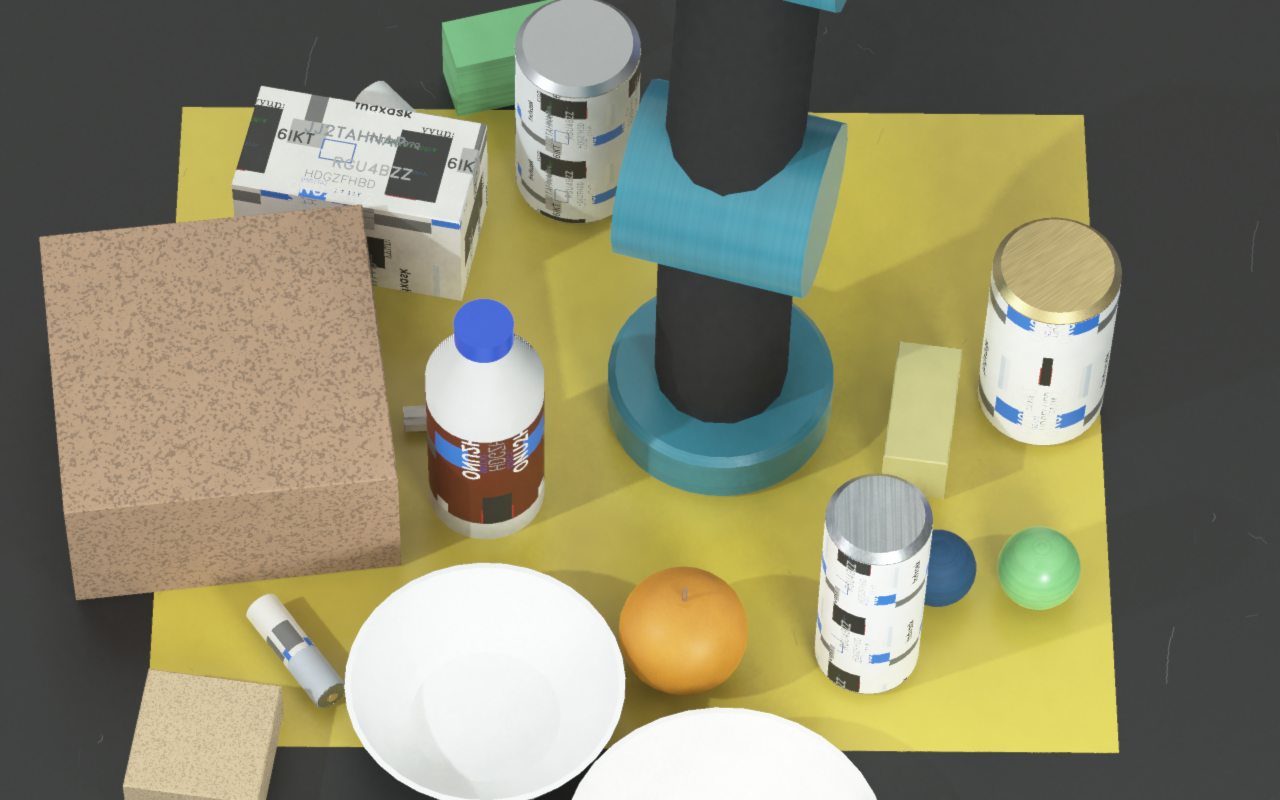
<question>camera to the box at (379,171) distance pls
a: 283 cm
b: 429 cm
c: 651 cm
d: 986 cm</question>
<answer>a</answer>
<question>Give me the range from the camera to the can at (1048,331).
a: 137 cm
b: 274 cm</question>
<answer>b</answer>
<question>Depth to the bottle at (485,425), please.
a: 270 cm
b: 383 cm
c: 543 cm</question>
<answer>a</answer>
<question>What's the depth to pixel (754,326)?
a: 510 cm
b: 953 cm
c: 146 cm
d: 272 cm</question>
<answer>d</answer>
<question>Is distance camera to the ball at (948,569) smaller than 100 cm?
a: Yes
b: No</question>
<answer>b</answer>
